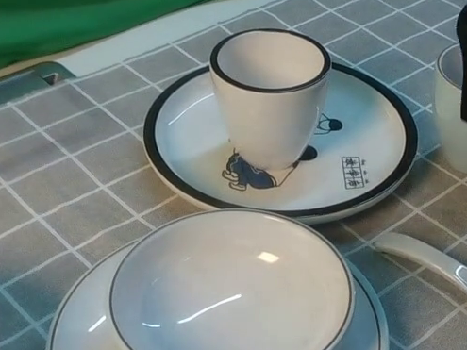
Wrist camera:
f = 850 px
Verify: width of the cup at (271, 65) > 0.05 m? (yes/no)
yes
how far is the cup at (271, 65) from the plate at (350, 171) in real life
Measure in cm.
I get 9.0 cm.
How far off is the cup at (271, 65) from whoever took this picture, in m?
Approximately 0.567 m.
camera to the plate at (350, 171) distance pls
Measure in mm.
594 mm or so.
